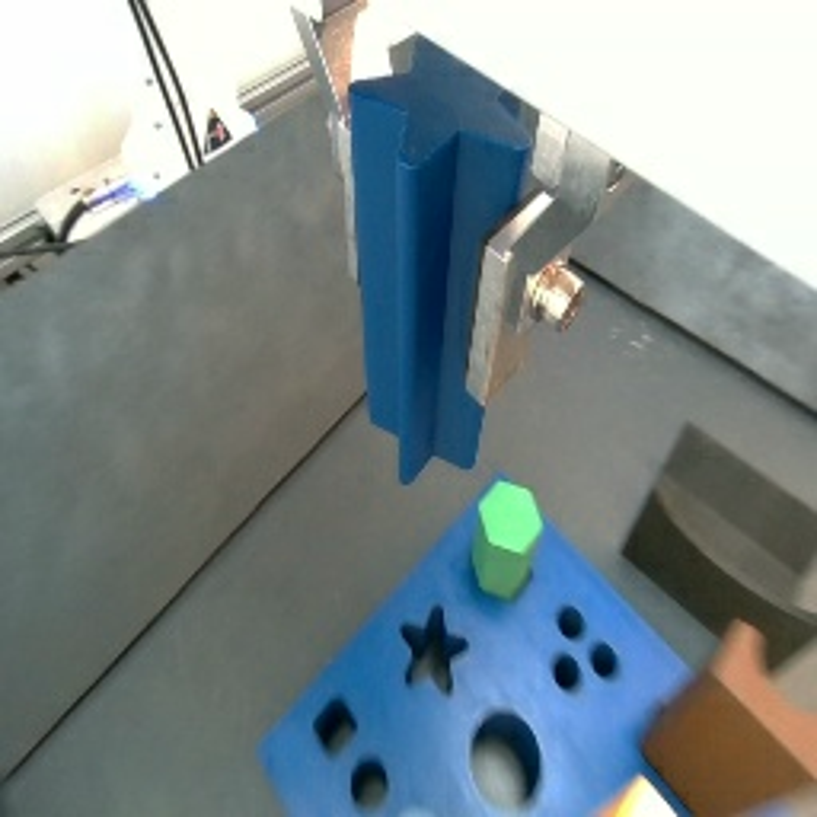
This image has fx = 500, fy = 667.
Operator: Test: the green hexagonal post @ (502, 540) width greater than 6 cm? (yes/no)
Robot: no
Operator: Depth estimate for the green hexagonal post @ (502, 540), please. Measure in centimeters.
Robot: 31.2 cm or so.
